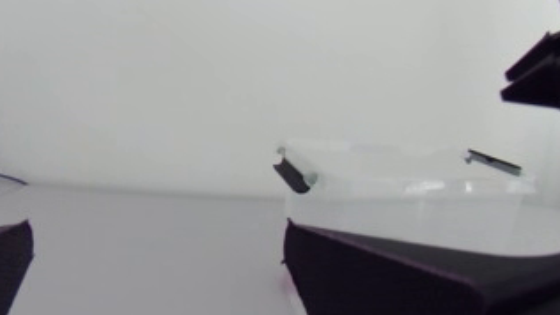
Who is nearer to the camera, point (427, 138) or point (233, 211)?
point (233, 211)

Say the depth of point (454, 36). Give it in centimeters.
86.6 centimetres

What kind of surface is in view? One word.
Table

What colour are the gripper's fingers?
Black

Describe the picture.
Dark gripper fingers frame a view of a clear plastic container with dark handles or clips, on a pale surface in front of a white wall.

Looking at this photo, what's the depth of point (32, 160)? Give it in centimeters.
70.9 centimetres

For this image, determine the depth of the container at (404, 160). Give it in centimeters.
53.8 centimetres

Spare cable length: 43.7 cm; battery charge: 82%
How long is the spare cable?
43.7 cm

